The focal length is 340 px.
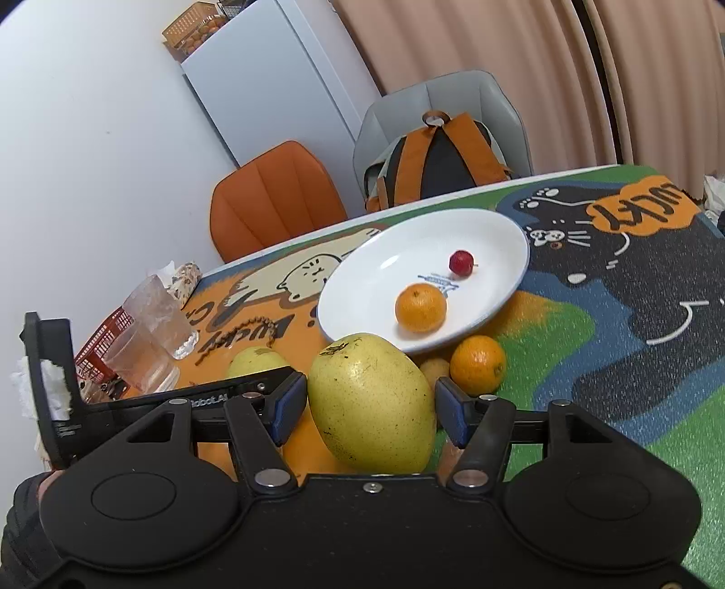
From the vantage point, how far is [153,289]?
1.387ft

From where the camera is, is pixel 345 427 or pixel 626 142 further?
pixel 626 142

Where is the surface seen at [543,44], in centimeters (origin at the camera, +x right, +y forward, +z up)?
(71.4, 96.7, 105.7)

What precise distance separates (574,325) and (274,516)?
249 millimetres

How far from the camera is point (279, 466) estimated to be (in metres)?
0.061

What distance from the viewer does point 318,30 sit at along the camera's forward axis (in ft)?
2.840

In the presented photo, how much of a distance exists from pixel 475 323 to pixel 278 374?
0.138 m

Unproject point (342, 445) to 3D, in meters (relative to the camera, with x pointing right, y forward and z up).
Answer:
(-0.011, 0.120, -0.056)

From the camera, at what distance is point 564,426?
73 mm

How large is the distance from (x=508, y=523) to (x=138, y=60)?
4.847 ft

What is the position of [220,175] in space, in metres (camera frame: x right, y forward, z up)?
(-0.591, 1.160, 0.481)

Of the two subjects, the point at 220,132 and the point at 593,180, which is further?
the point at 220,132

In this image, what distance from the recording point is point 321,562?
37 mm

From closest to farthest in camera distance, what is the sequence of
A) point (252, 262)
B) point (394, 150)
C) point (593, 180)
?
1. point (593, 180)
2. point (252, 262)
3. point (394, 150)

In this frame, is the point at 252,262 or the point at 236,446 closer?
the point at 236,446

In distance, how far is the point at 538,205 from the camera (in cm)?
37.0

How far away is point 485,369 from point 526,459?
0.064 meters

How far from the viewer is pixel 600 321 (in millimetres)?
216

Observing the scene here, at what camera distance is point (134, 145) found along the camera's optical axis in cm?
82.3

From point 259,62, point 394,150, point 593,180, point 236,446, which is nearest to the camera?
point 236,446

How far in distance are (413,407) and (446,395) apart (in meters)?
0.014

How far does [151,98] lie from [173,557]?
1361mm

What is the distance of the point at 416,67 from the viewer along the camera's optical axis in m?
1.217
